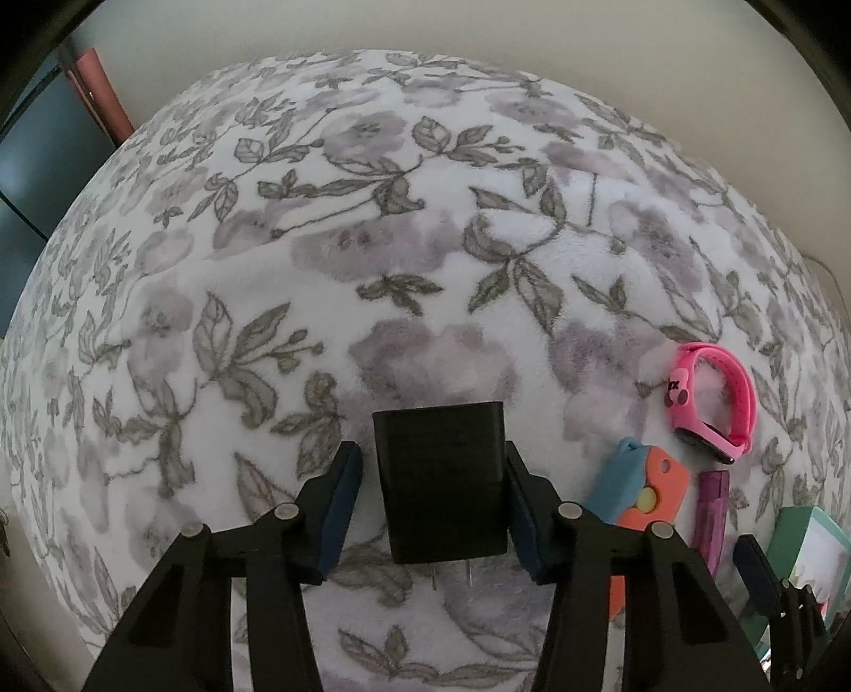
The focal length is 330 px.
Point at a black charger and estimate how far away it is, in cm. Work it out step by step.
Pixel: (441, 460)
Edge pixels: (381, 489), (505, 478)
Size in pixels = sqrt((505 - 381)^2 + (489 - 478)^2) = 124 px
Real size: about 4.0 cm
Depth = focal length * real size / size in pixels = 330 * 4.0 / 124 = 10.6 cm
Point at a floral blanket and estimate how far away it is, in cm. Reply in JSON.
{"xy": [320, 241], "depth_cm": 13.8}
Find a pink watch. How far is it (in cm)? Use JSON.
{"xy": [690, 426], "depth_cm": 11.0}
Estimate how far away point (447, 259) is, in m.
0.15
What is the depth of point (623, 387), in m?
0.13
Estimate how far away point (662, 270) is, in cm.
14.6
